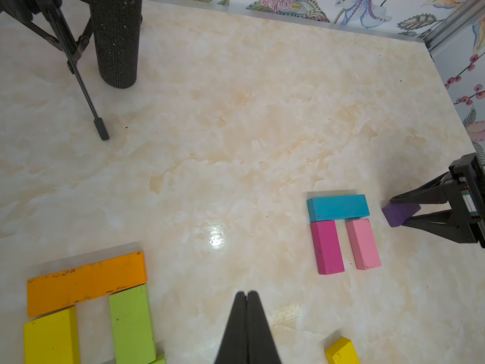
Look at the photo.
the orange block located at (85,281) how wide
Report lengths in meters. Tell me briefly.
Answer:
Looks like 0.028 m.
